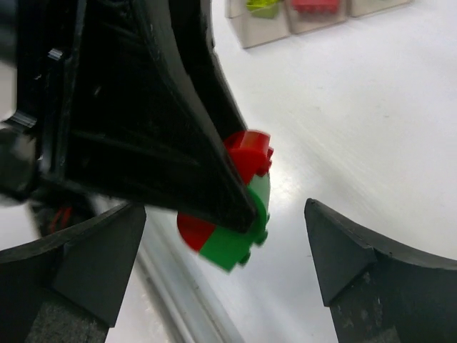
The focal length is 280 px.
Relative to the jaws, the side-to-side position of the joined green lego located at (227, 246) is 0.1 in right.
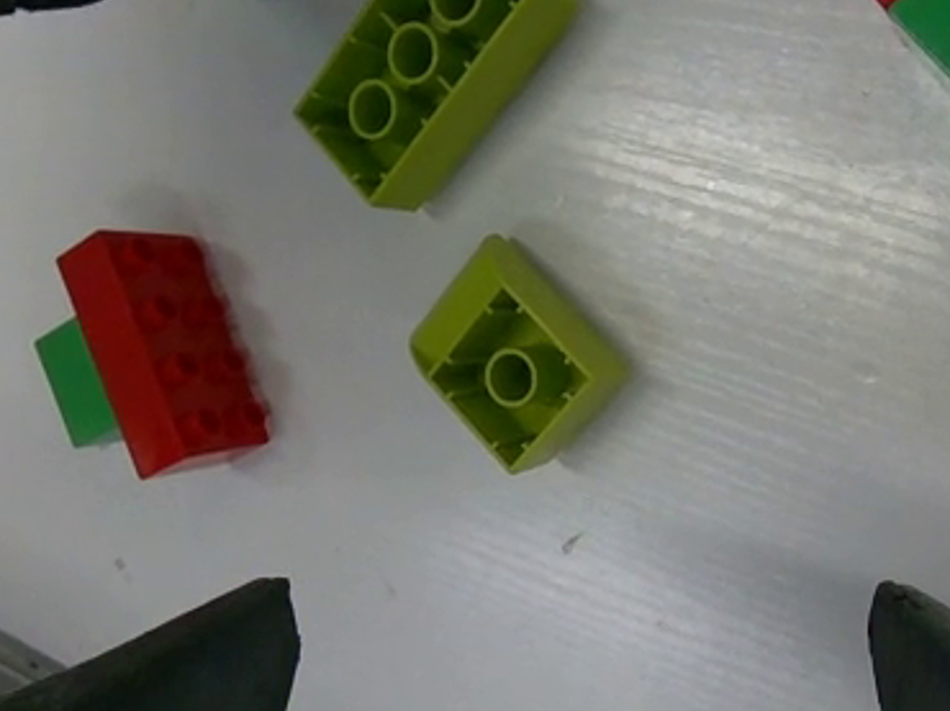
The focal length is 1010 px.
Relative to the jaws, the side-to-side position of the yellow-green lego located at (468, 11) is 1.1 in left.
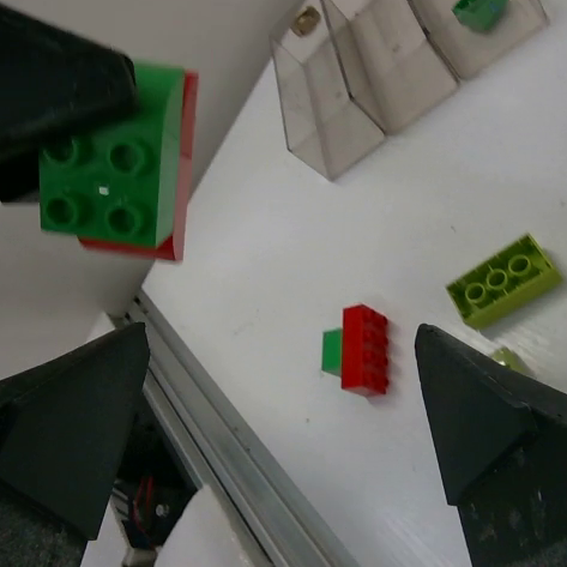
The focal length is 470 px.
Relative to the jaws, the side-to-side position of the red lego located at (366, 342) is 2.2 in right.
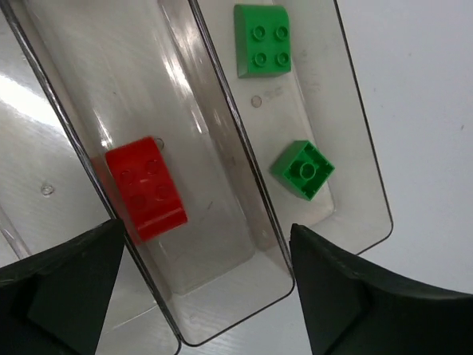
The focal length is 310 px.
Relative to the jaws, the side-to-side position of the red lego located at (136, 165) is 1.6 in left.
